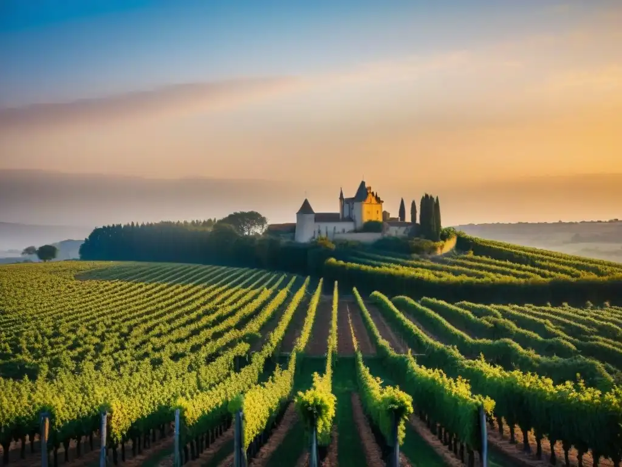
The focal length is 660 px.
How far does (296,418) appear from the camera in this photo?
25062mm

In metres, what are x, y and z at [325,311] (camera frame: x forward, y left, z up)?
(56.75, -1.22, -6.68)

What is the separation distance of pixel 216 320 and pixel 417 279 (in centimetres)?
2186

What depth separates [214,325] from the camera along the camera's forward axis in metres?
45.8

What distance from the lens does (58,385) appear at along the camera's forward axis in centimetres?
2597

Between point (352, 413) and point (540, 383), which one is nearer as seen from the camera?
point (540, 383)

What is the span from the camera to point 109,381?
26828 mm

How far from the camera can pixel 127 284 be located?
6738 cm

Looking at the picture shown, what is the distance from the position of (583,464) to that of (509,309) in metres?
32.3

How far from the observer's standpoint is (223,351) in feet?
119

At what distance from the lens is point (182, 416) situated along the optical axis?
1848cm

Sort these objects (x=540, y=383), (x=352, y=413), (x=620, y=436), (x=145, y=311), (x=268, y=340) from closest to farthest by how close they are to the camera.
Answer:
(x=620, y=436) → (x=540, y=383) → (x=352, y=413) → (x=268, y=340) → (x=145, y=311)

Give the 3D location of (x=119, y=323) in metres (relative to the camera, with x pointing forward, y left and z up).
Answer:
(43.50, 12.53, -5.92)

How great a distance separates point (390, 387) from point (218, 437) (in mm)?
6180

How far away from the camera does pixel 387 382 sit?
102 feet

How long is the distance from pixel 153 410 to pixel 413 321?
3138 centimetres

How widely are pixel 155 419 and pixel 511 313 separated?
3425 cm

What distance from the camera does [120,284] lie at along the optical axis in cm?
6744

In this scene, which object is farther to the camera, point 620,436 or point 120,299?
point 120,299

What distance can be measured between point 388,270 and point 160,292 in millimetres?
21916

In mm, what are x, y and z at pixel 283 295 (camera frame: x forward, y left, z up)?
(59906, 2496, -5623)

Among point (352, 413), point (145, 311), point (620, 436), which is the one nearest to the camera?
point (620, 436)

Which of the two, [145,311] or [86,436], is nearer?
[86,436]
